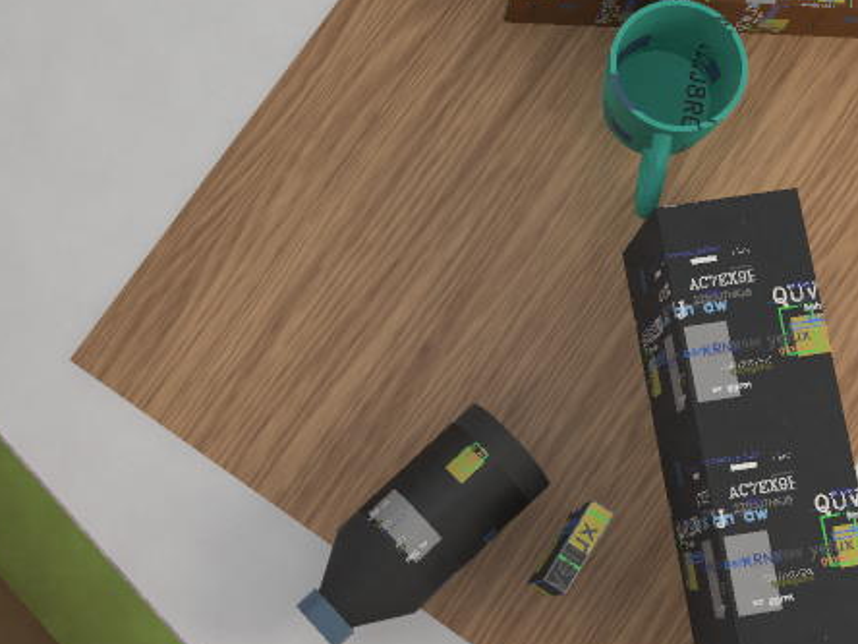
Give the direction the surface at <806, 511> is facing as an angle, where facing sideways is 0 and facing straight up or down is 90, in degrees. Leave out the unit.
90
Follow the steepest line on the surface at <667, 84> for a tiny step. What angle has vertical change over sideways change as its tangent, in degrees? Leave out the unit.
0
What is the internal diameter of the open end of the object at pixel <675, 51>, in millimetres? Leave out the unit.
66
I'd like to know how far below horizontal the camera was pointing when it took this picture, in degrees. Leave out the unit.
80
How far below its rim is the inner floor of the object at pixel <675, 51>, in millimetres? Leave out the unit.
61
